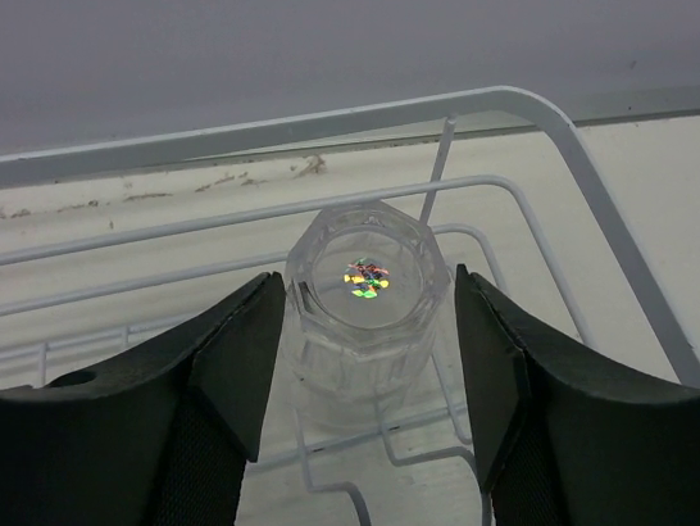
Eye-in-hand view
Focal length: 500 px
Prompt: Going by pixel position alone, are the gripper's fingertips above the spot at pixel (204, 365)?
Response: yes

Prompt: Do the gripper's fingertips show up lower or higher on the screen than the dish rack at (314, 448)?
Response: higher

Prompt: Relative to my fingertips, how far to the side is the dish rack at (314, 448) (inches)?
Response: 0.9 inches left

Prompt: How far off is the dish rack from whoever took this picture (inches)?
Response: 8.0 inches

